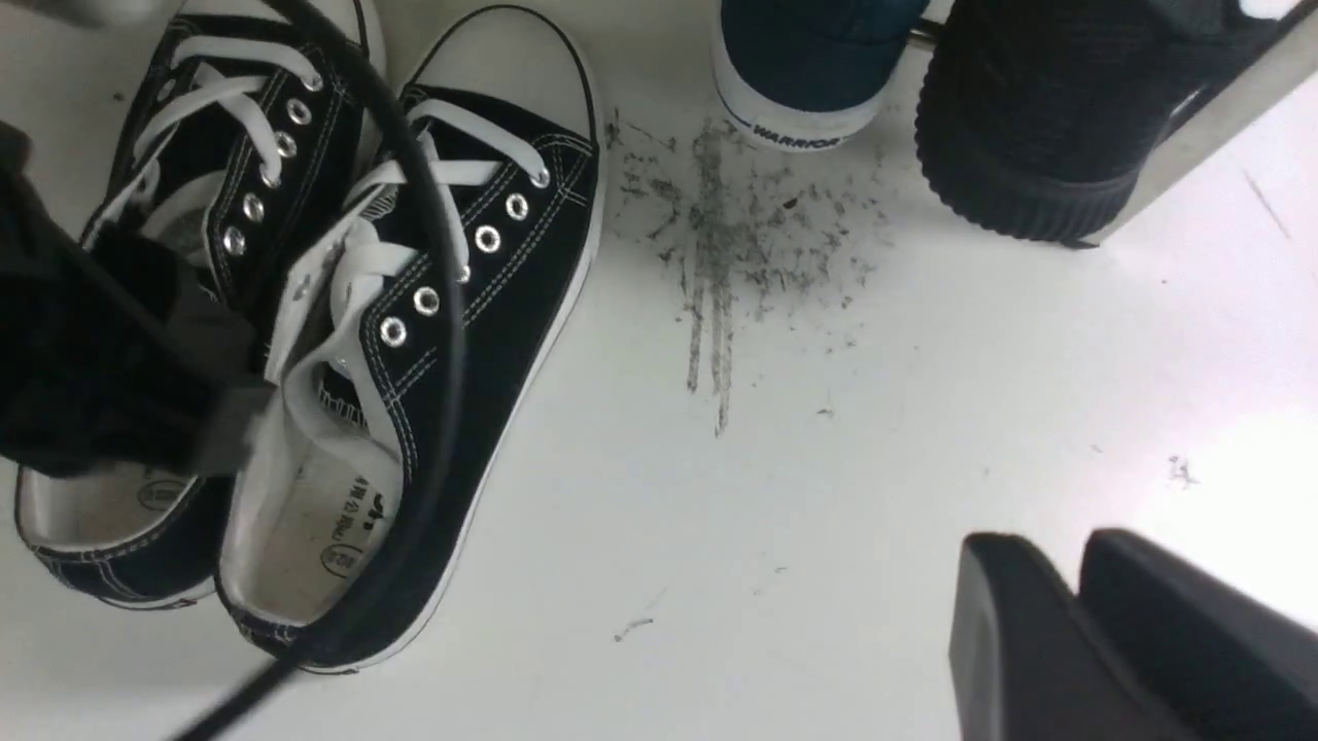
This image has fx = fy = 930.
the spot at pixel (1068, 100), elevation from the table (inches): 5
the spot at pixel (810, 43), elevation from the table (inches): 5
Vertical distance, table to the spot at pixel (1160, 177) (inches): 3
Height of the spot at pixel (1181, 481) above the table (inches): 0
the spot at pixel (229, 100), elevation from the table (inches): 3
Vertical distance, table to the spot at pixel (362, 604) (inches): 3
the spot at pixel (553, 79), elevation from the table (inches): 2
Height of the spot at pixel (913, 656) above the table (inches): 0
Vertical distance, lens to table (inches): 15
